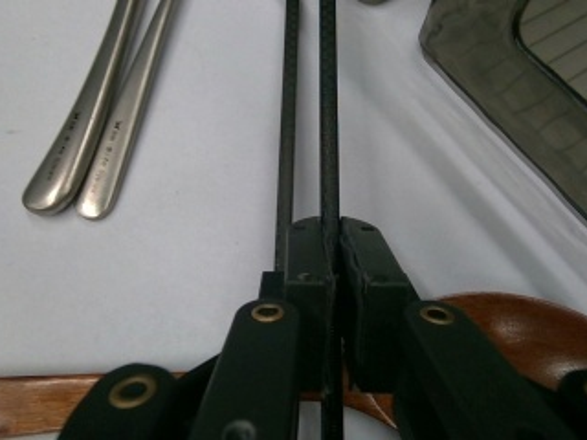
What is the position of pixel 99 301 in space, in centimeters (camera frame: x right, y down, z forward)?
(-6.1, 2.6, 12.4)

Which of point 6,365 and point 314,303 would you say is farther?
point 6,365

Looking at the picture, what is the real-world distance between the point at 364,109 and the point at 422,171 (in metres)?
0.033

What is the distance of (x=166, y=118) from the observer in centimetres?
15.1

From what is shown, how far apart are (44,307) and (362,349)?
103 mm

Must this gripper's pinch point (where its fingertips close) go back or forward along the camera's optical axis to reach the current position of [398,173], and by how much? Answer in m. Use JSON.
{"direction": "forward", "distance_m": 0.027}

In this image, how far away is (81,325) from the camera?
0.121m

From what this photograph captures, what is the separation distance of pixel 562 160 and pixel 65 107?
17.9cm

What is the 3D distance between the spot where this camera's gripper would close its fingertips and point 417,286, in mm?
36

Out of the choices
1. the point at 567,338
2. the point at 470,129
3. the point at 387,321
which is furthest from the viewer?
the point at 470,129

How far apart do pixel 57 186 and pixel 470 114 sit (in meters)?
0.150

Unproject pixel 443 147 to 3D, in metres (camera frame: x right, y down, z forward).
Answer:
(0.054, -0.026, 0.143)

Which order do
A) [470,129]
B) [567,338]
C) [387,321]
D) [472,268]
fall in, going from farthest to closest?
[470,129], [472,268], [567,338], [387,321]

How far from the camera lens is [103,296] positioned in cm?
12.5

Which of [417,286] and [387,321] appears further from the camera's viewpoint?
[417,286]

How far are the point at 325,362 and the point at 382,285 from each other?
19 mm

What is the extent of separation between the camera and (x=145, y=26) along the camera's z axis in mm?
169

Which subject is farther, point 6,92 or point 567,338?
point 6,92

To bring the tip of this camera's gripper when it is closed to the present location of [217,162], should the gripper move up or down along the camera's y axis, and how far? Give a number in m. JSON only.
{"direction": "up", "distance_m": 0.027}

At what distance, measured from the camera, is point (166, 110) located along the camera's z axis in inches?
6.02

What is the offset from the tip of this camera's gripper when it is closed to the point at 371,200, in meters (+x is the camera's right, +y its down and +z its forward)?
(0.019, -0.013, 0.023)

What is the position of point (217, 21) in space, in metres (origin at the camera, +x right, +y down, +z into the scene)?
(-0.033, -0.086, 0.170)

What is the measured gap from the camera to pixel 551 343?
0.349 feet

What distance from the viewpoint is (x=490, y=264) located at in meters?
0.126

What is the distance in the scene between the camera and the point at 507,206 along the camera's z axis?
134 millimetres

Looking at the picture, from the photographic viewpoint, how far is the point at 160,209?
136 mm

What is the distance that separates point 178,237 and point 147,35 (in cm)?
8.8
